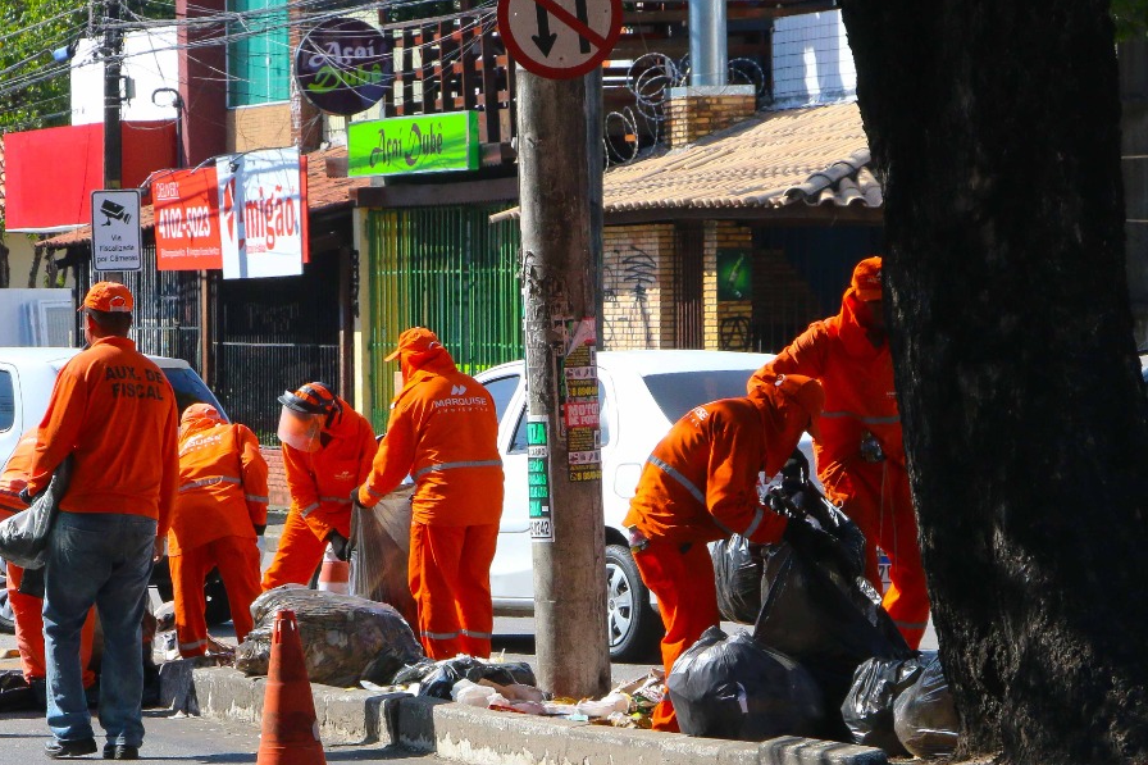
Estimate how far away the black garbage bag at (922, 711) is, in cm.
1363.3
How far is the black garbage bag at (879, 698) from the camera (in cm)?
1406.2
